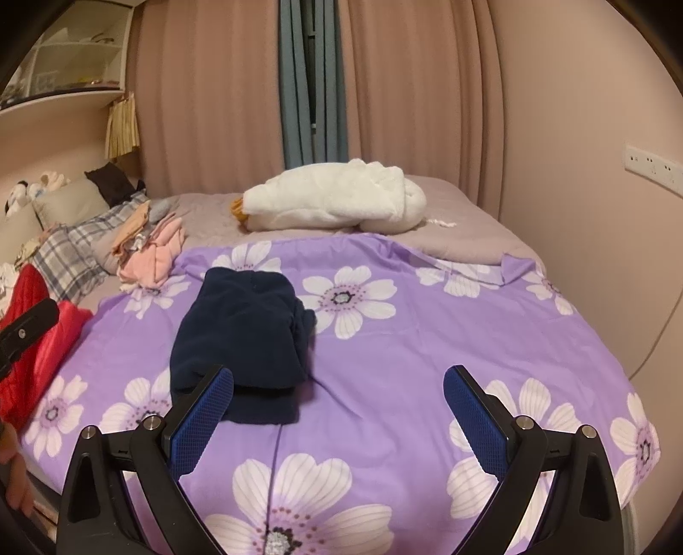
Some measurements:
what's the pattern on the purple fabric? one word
Floral
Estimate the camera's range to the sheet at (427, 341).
Measured from the camera, the sheet at (427, 341) is 0.438 m away.
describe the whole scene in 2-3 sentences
A bed is covered with a purple cloth printed with large white flowers, and a folded dark navy fabric item lies on it. Behind that is a bulky white bundle, with pillows and loose clothes piled on the left. Pinkish-beige curtains with a blue-green strip between them hang at the back, and a white power outlet strip is on the right wall.
